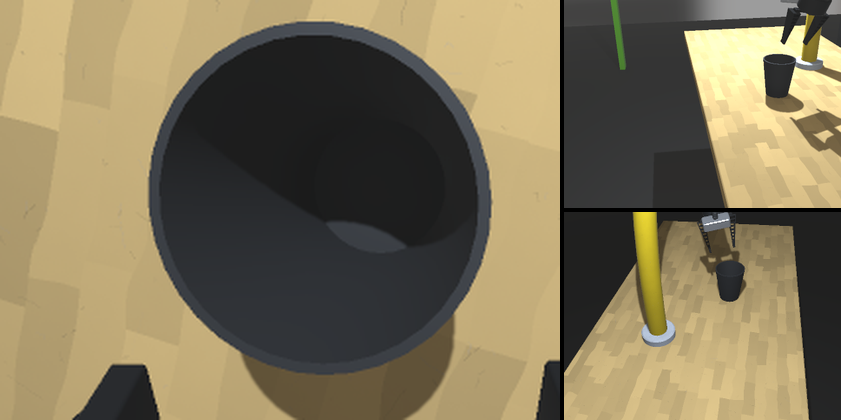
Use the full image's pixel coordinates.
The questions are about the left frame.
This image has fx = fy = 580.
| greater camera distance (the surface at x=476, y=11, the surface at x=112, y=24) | surface at x=112, y=24 |
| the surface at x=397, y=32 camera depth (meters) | 0.225 |
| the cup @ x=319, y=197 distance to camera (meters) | 0.238 |
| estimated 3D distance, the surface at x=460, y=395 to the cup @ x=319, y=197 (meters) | 0.103 |
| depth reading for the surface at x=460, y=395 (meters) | 0.229 |
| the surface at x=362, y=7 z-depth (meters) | 0.229 |
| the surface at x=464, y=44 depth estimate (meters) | 0.217 |
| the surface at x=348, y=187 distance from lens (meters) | 0.233 |
